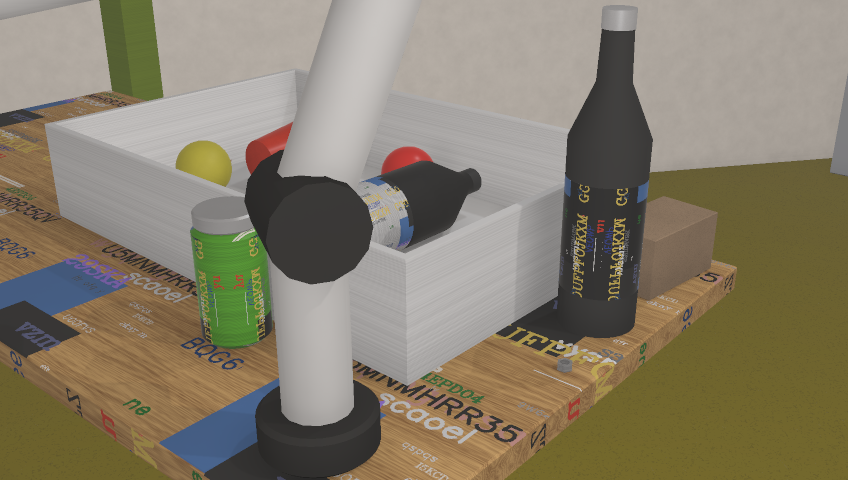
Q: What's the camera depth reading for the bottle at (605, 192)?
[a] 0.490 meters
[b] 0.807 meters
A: b
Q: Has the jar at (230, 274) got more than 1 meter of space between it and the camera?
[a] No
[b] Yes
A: a
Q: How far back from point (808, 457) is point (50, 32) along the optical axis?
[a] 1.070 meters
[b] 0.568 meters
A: a
